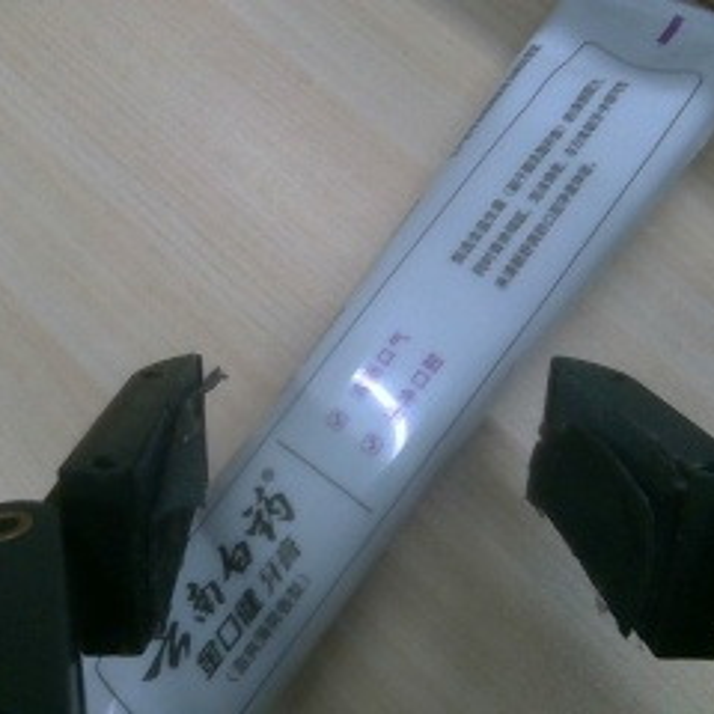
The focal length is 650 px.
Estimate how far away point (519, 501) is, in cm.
12.6
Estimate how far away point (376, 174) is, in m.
0.141
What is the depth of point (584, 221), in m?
0.107
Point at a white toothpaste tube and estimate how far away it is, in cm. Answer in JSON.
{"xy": [632, 72], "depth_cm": 11.7}
